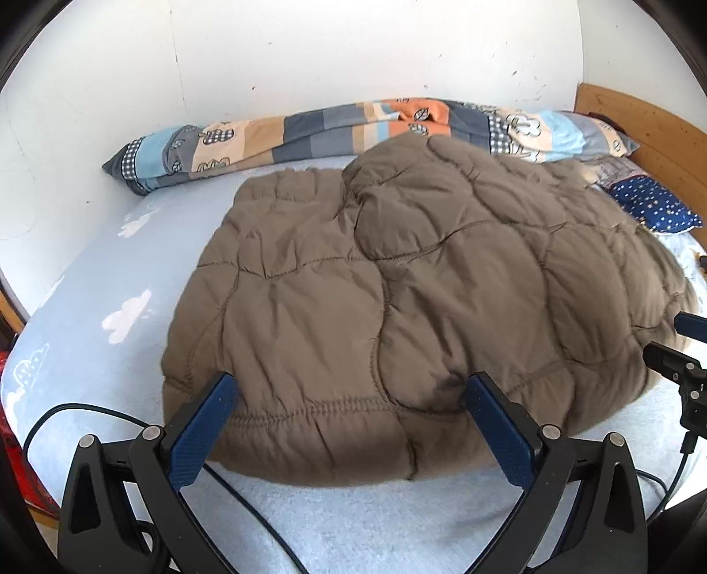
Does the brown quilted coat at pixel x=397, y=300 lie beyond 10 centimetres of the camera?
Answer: yes
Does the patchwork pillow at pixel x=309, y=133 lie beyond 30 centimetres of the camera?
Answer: yes
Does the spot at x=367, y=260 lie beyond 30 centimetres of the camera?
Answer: no
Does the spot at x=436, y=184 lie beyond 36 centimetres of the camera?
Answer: no
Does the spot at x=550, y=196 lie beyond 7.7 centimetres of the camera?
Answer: yes
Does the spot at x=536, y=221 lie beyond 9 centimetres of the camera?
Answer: yes
